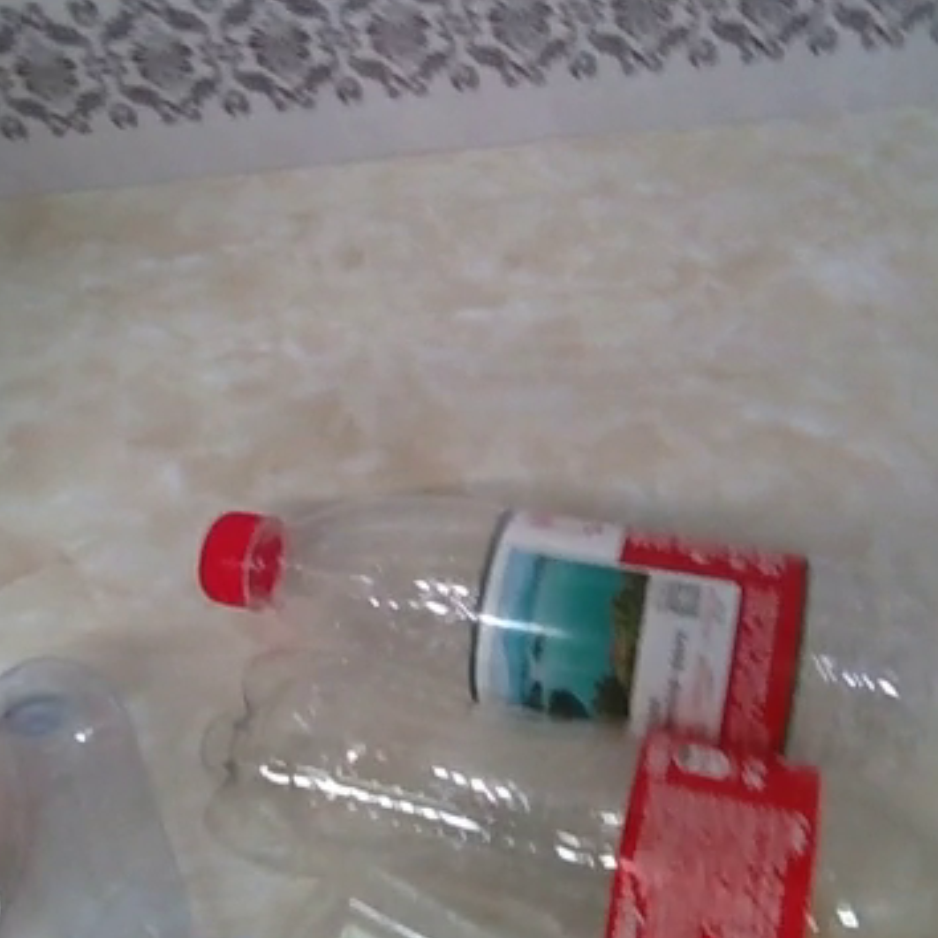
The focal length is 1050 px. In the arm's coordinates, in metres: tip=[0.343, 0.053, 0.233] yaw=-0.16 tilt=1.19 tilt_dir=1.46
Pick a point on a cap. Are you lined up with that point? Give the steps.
Cap: at (242, 560)
Going straight down, the gripper lands: below the picture
Error right in the picture ≈ -0.095 m
Error up in the picture ≈ 0.161 m
Picture right, in the arm's axes = (cos(yaw), sin(yaw)) = (cos(-0.16), sin(-0.16)) = (0.987, -0.159)
Picture up, in the arm's axes = (-sin(yaw), cos(yaw)) = (0.159, 0.987)
Move = error right · picture right + error up · picture up = -0.095 · (0.987, -0.159) + 0.161 · (0.159, 0.987) = (-0.068, 0.174) m
Goal = tip + move = (0.343, 0.053) + (-0.068, 0.174) = (0.275, 0.227) m
Distance to move = √((-0.068)² + 0.174²) = 0.187 m
Lined up (within 0.02 m)? 0.187 ≥ 0.02, so no
